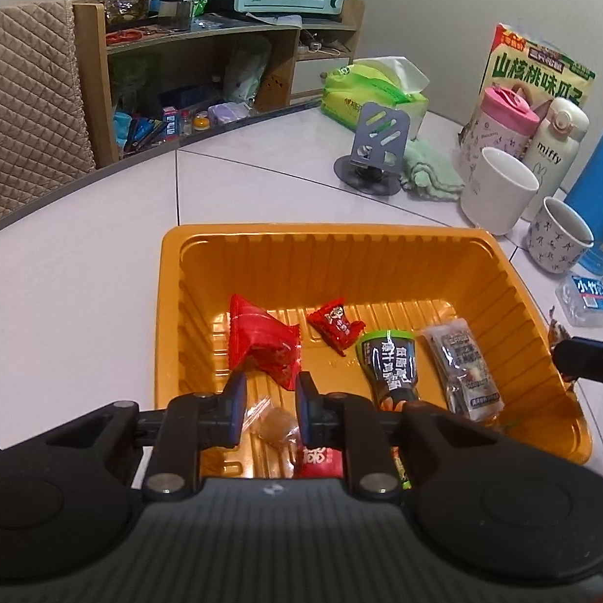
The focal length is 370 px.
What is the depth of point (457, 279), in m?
0.300
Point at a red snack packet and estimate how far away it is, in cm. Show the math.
Position in the image: (329, 319)
Opposite edges: (322, 306), (354, 342)
Size in the image = sqrt((354 - 322)^2 + (342 - 306)^2) = 48 px
Physical size: about 3.7 cm
Distance = focal length * physical size / size in the image = 370 * 3.7 / 48 = 28.5 cm
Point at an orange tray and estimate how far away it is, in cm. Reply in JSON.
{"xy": [399, 277], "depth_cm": 29.1}
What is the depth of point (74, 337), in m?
0.251
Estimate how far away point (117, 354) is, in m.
0.249
